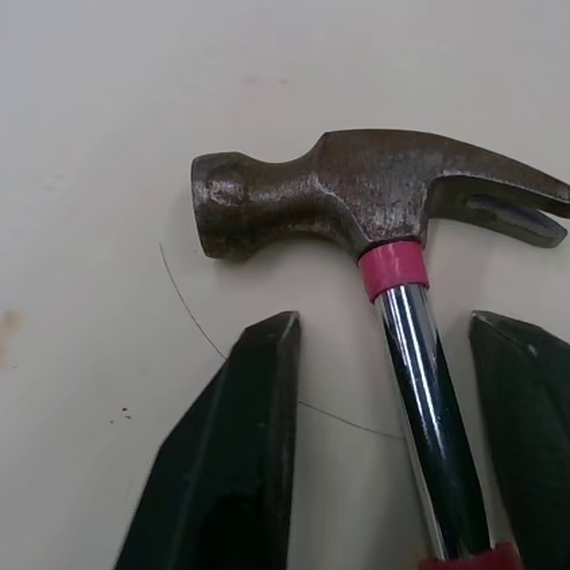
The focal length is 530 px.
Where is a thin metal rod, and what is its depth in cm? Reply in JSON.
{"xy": [450, 493], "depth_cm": 8.1}
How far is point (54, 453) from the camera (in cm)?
9.3
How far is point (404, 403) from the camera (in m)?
0.087
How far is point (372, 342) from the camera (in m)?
0.103
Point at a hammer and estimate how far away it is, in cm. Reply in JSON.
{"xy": [365, 189], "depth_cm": 9.7}
